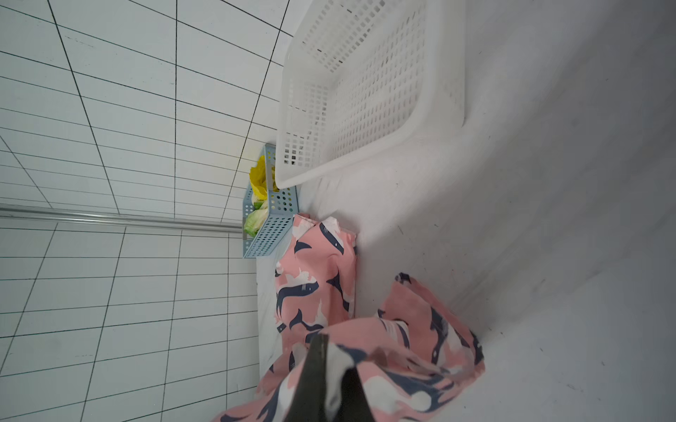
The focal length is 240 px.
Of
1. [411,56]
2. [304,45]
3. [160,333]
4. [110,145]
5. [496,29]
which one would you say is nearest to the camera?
[496,29]

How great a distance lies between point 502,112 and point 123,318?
99.9 cm

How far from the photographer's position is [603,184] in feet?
0.530

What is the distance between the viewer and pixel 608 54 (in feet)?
0.543

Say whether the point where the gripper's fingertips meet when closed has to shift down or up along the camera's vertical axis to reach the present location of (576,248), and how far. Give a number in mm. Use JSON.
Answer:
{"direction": "up", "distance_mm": 26}

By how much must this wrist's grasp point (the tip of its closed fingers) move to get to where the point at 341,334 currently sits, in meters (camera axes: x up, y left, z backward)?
(-0.003, -0.004, -0.016)

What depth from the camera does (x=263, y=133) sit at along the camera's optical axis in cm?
61.9

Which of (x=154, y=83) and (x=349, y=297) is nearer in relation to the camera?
(x=349, y=297)

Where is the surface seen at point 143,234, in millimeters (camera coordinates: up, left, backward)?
(-77, 661, -830)

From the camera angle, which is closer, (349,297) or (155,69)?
(349,297)

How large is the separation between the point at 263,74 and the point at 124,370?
82.5 cm

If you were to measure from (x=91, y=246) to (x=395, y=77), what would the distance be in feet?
3.246

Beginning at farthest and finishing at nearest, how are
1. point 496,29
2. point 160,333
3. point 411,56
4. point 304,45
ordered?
point 160,333
point 304,45
point 411,56
point 496,29

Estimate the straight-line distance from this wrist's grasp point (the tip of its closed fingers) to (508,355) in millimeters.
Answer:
191

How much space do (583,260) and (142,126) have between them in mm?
760

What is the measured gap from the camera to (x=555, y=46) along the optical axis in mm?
192

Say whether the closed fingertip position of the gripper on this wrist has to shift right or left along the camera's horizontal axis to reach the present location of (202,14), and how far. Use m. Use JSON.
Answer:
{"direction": "left", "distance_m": 0.217}

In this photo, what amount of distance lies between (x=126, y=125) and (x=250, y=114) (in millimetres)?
279

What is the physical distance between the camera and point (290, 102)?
1.543 feet

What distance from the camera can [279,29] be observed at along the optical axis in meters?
0.431

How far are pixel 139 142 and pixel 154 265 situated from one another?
1.361ft

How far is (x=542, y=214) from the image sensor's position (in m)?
0.188

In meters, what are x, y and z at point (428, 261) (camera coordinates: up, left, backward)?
(-0.055, -0.112, -0.275)

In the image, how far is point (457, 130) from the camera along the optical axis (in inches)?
10.16

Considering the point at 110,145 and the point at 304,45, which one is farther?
the point at 110,145

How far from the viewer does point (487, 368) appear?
0.210 m

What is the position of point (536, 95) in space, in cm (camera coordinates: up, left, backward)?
(9.1, -17.3, -20.0)
